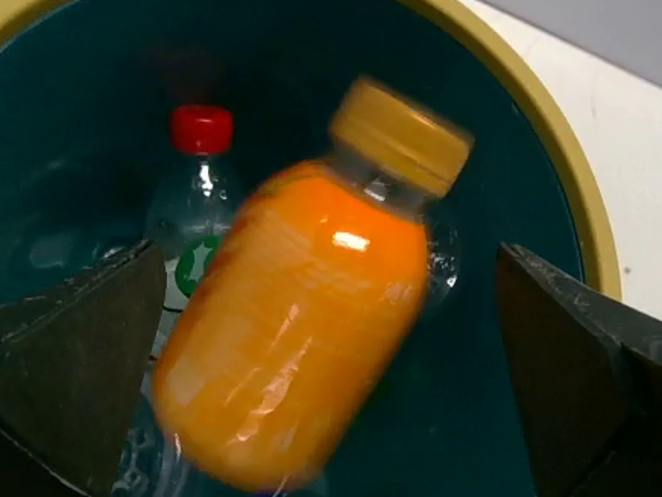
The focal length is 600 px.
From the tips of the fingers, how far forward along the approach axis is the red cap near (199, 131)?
roughly 0.131 meters
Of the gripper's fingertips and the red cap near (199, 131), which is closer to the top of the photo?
the red cap near (199, 131)
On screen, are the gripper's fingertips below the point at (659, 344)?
no
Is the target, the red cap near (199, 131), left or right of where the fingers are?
left
